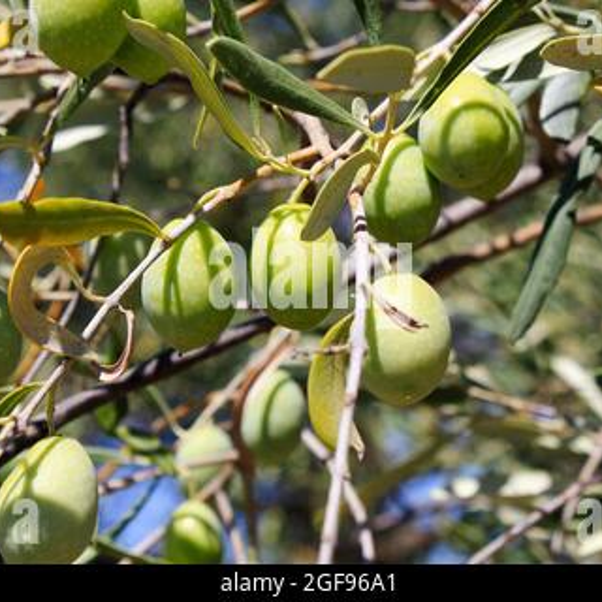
**Find the depth of the ripe green olive near (190,288). (Unit: millimeters)**
Roughly 338 mm.

**Roughly how long would you say the ripe green olive near (190,288) is, in millimeters?**
Roughly 22 mm.

**Jaw opening for the ripe green olive near (190,288), in millimeters?**
Roughly 16 mm.

